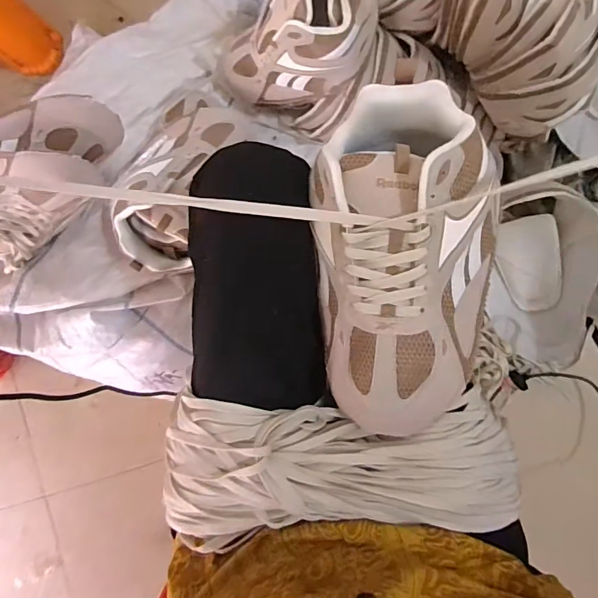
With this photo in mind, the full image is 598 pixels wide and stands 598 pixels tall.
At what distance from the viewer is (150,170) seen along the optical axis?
0.58 meters

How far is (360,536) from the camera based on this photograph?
34.5 centimetres

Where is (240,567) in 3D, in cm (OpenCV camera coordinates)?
(-4.5, 20.8, 35.3)

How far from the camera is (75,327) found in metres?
0.62

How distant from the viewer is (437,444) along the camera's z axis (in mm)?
353

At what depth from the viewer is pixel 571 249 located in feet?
2.04

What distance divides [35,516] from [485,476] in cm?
75.7

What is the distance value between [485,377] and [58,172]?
0.65 metres

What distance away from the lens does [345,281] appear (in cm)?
34.2

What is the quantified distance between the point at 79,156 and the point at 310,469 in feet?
1.50

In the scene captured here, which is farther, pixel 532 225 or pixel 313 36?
pixel 532 225

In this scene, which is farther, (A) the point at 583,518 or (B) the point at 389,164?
(A) the point at 583,518

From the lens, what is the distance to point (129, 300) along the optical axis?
0.63 meters

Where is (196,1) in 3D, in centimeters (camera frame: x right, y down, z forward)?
(-17.3, -50.6, 73.1)

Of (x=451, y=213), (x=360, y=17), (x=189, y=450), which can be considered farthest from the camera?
(x=360, y=17)

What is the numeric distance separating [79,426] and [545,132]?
838 mm

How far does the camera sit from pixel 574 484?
73.3 cm

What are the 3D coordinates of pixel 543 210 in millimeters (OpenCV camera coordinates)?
(391, -141, 688)

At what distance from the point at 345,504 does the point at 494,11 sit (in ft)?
1.75

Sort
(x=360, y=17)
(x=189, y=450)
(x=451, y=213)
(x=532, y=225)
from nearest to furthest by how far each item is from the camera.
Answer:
(x=451, y=213) < (x=189, y=450) < (x=360, y=17) < (x=532, y=225)

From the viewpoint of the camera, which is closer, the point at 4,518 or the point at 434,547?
the point at 434,547

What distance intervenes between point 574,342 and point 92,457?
0.79 meters

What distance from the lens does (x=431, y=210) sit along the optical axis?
31.5 cm
